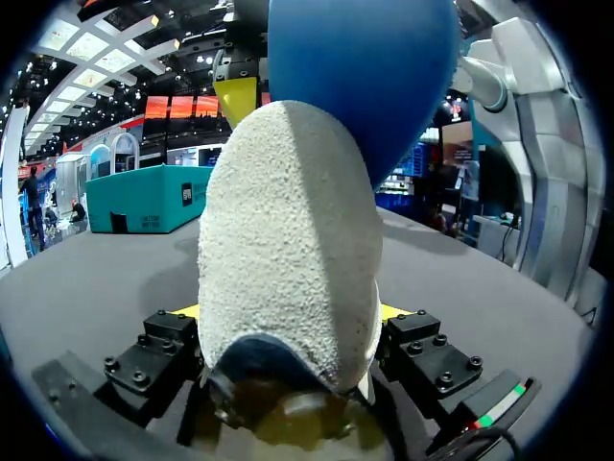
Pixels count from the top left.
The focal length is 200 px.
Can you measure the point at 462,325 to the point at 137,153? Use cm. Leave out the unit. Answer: 622.9
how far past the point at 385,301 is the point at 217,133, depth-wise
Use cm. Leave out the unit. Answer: 417.4
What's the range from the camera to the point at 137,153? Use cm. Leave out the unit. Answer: 384.4
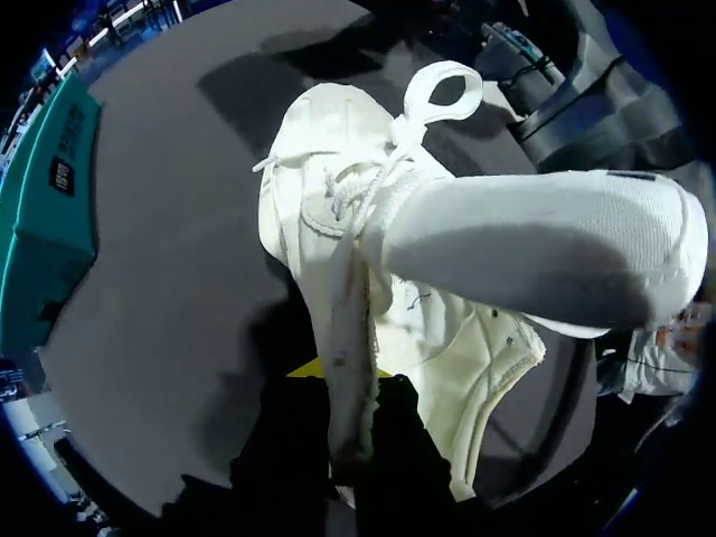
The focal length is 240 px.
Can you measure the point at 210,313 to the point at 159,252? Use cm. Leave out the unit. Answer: 8.8
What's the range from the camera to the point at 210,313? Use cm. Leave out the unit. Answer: 18.5
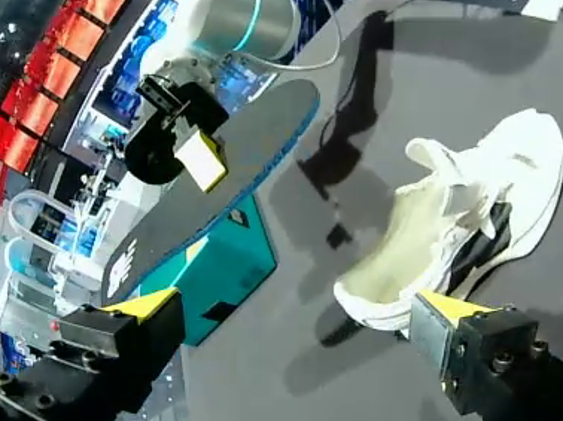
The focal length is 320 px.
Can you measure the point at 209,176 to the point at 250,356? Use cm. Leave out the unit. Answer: 40.2
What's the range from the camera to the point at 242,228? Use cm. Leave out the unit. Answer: 57.1
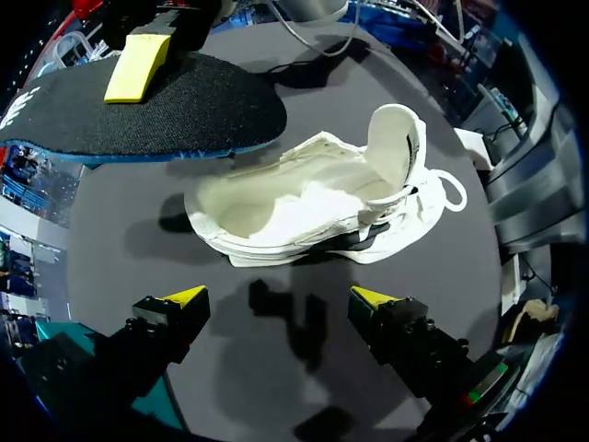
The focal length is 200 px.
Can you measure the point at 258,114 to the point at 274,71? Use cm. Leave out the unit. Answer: 37.2
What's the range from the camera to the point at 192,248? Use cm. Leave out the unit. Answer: 23.5
